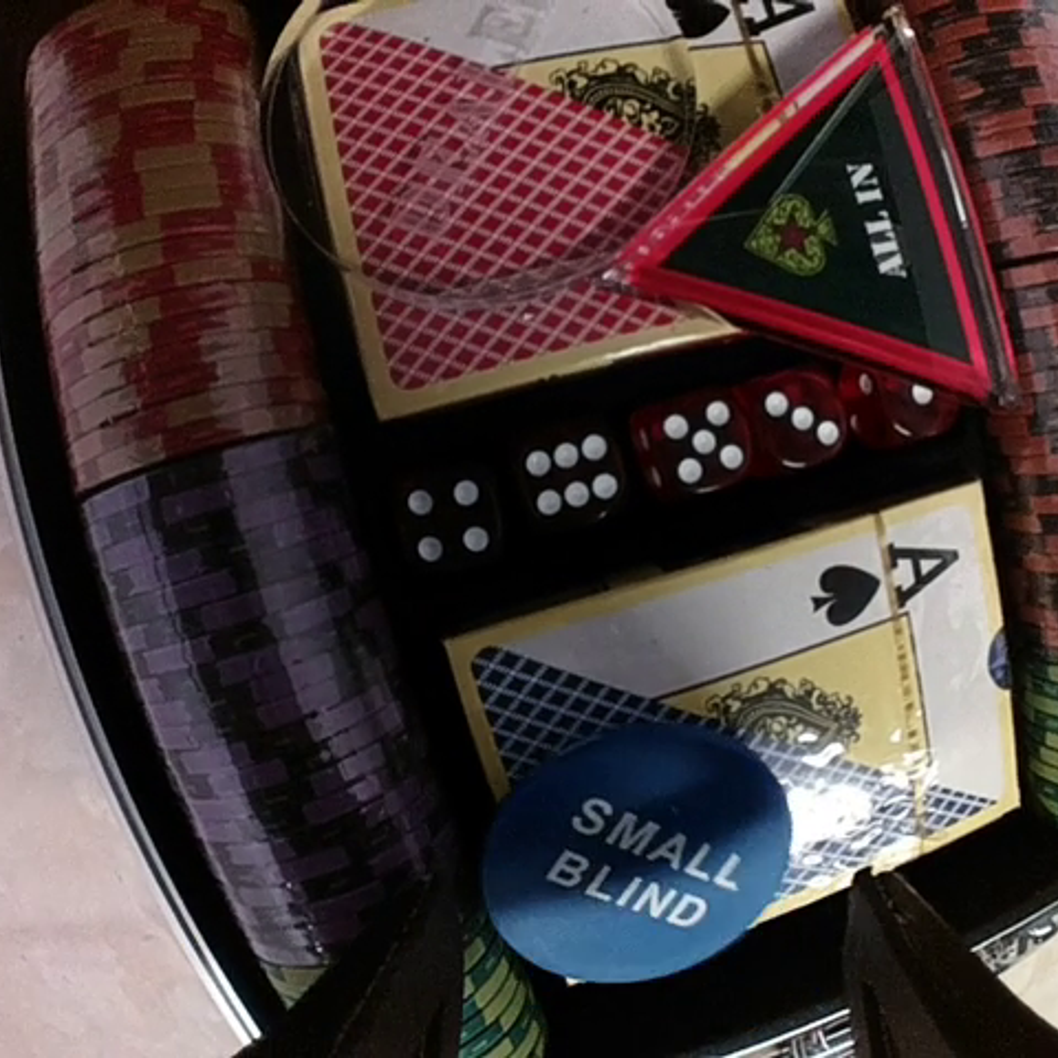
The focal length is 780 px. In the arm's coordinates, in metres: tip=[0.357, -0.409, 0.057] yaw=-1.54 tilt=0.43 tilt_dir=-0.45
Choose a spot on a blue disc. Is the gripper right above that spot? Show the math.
Blue disc: pixel (635, 858)
Going straight down, the gripper lands at: (629, 864)
Error right in the picture ≈ 0.001 m
Error up in the picture ≈ 0.001 m
Picture right, in the arm's axes = (cos(yaw), sin(yaw)) = (cos(-1.54), sin(-1.54)) = (0.031, -1.000)
Picture up, in the arm's axes = (-sin(yaw), cos(yaw)) = (1.000, 0.031)
Move = error right * picture right + error up * picture up = 0.001 * (0.031, -1.000) + 0.001 * (1.000, 0.031) = (0.001, -0.001) m
Goal = tip + move = (0.357, -0.409) + (0.001, -0.001) = (0.358, -0.410) m
Length of the move = sqrt(0.001^2 + (-0.001)^2) = 0.001 m
Lined up (within 0.02 m)? 0.001 < 0.02, so yes
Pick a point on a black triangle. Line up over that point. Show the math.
Black triangle: pixel (827, 232)
Going straight down, the gripper lands at: (629, 864)
Error right in the picture ≈ 0.033 m
Error up in the picture ≈ 0.093 m
Picture right, in the arm's axes = (cos(yaw), sin(yaw)) = (cos(-1.54), sin(-1.54)) = (0.031, -1.000)
Picture up, in the arm's axes = (-sin(yaw), cos(yaw)) = (1.000, 0.031)
Move = error right * picture right + error up * picture up = 0.033 * (0.031, -1.000) + 0.093 * (1.000, 0.031) = (0.094, -0.030) m
Goal = tip + move = (0.357, -0.409) + (0.094, -0.030) = (0.451, -0.439) m
Length of the move = sqrt(0.094^2 + (-0.030)^2) = 0.099 m
Lined up already (within 0.02 m)? 0.099 >= 0.02, so no
